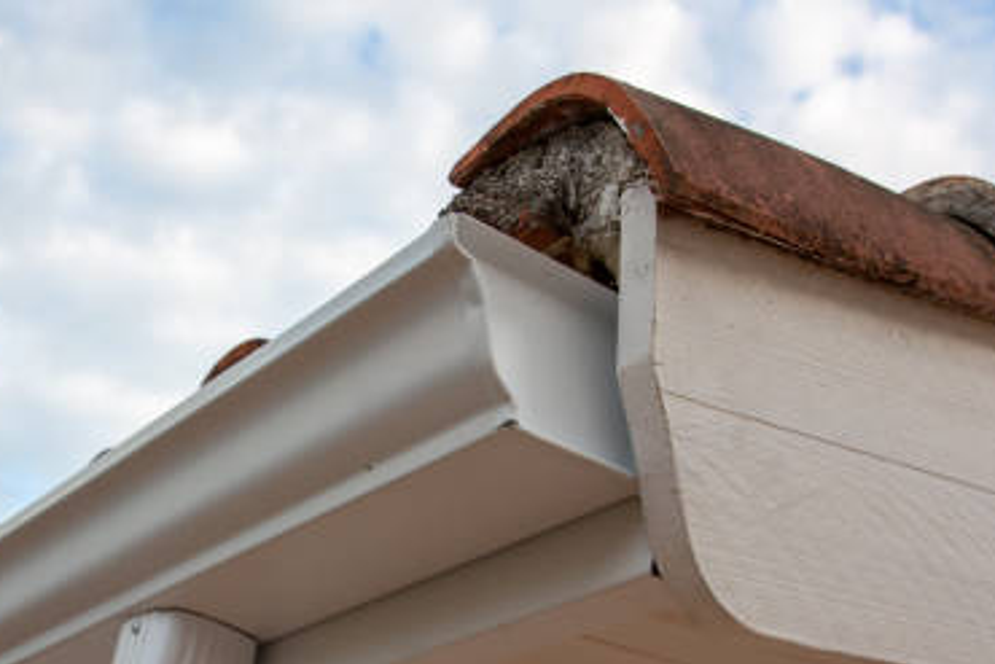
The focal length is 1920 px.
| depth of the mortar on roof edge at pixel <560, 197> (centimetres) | 131.7 |
